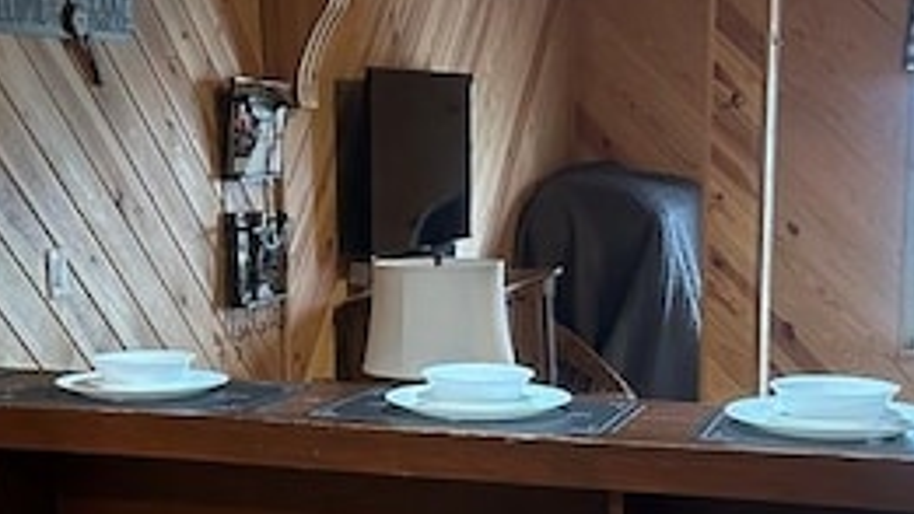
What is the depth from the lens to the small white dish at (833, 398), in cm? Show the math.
Opposite edges: (767, 394), (897, 397)
Real size across the view ≈ 17.2 cm
Apparent size = √((897 − 767)² + (397 − 394)²) = 130 px
Focal length ≈ 1570 px
Depth = focal length × real size ÷ apparent size = 1570 × 17.2 ÷ 130 = 207.7 cm
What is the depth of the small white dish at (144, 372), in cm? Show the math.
Opposite edges: (93, 369), (197, 367)
Real size across the view ≈ 15.9 cm
Apparent size = √((197 − 93)² + (369 − 367)²) = 104 px
Depth = focal length × real size ÷ apparent size = 1570 × 15.9 ÷ 104 = 240.0 cm
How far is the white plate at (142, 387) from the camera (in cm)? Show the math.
Opposite edges: (55, 386), (229, 383)
Real size across the view ≈ 26.5 cm
Apparent size = √((229 − 55)² + (386 − 383)²) = 174 px
Depth = focal length × real size ÷ apparent size = 1570 × 26.5 ÷ 174 = 239.1 cm
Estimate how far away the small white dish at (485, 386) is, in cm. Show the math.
Opposite edges: (422, 380), (534, 383)
Real size across the view ≈ 16.1 cm
Apparent size = √((534 − 422)² + (383 − 380)²) = 112 px
Depth = focal length × real size ÷ apparent size = 1570 × 16.1 ÷ 112 = 225.7 cm
